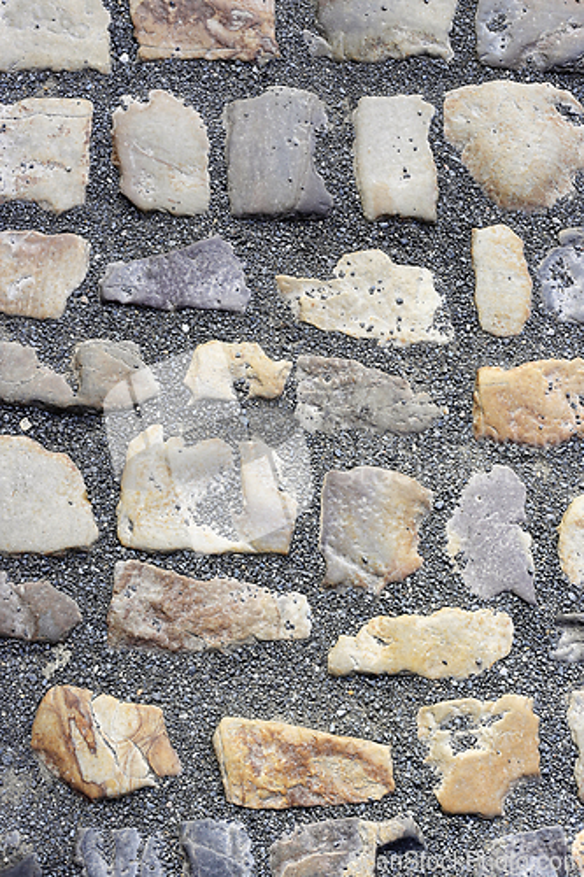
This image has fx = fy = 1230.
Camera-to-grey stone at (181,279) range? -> 110.0cm
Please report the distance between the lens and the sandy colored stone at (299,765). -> 104.1cm
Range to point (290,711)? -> 105.1cm
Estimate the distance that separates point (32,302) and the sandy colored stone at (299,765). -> 46.6cm
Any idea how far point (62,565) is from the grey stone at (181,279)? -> 27.4cm
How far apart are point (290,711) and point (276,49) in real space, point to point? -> 60.9cm
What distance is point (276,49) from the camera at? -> 115.6cm
